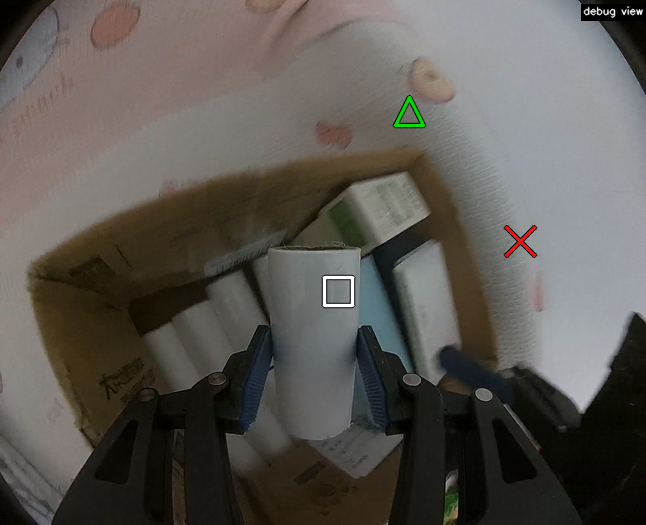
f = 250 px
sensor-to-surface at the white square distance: 10 cm
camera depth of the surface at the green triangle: 19 cm
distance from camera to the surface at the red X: 20 cm
